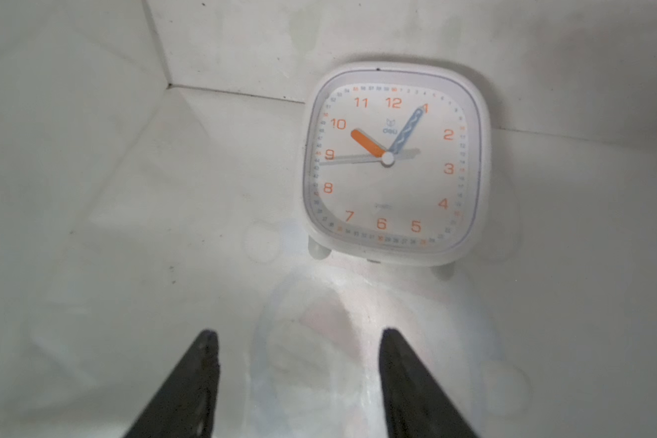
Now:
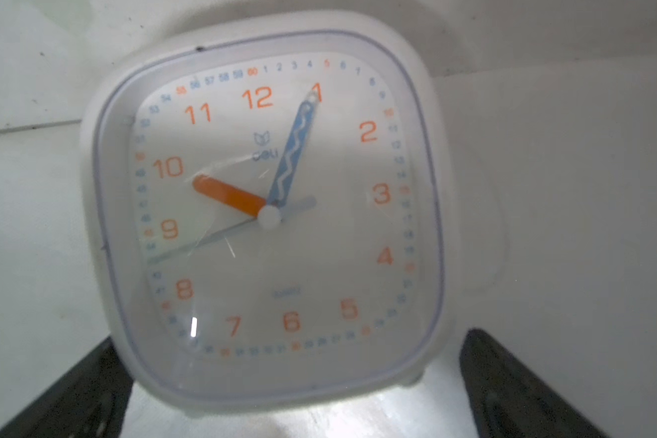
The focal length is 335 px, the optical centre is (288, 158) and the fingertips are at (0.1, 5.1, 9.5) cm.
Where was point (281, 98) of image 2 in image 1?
[405, 105]
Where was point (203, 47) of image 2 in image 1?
[379, 69]
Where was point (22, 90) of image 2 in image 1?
[257, 74]
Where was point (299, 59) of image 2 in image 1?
[420, 89]
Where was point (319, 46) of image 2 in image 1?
[434, 85]
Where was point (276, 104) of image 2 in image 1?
[402, 107]
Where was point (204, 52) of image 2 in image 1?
[378, 71]
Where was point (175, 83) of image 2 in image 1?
[353, 85]
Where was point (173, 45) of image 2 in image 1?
[364, 65]
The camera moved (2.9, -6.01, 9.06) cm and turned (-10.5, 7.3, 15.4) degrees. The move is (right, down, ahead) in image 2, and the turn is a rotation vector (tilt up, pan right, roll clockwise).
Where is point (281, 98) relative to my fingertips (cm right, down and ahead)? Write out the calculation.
Match in image 1: (405, 105)
Lens distortion: small
Corrected for the turn = (405, 105) rotated by (10.5, -7.3, -15.4) degrees = (338, 18)
Shift in y = 18 - 98 = -80 px
Pixels from centre = 18 - 158 = -140 px
Depth = (focal length × move down - pixels from centre × move ahead) / shift = (335 × (-6.01) - (-140) × 9.06) / (-80) = (-2013.35 - (-1268.4)) / (-80) = -744.95 / (-80) = 9.3 cm
Right of the camera = (x - centre x) × depth / focal length = (281 - 288) × 9.3 / 335 = -0.2 cm
Down from the camera = (y - centre y) × depth / focal length = (98 - 158) × 9.3 / 335 = -1.7 cm
From the fingertips = (right, down, depth) - fingertips = (-0.2, -1.7, 9.3) - (0.1, 5.1, 9.5) = (-0.3, -6.8, -0.2) cm
If I closed now, would that point be between the fingertips? no
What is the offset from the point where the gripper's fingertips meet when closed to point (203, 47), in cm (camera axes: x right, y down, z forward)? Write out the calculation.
Match in image 1: (379, 69)
Lens distortion: small
Corrected for the turn = (379, 69) rotated by (10.5, -7.3, -15.4) degrees = (303, -14)
Shift in x = 303 - 203 = 100 px
Pixels from centre = 303 - 288 = 15 px
Depth = (focal length × move right - pixels from centre × move ahead) / shift = (335 × 2.9 - 15 × 9.06) / 100 = (971.5 - 135.9) / 100 = 835.6 / 100 = 8.4 cm
Right of the camera ≈ -2.2 cm
Down from the camera ≈ -2.6 cm
From the fingertips = (right, down, depth) - fingertips = (-2.2, -2.6, 8.4) - (0.1, 5.1, 9.5) = (-2.3, -7.7, -1.1) cm
If I closed now, would that point be between the fingertips? no
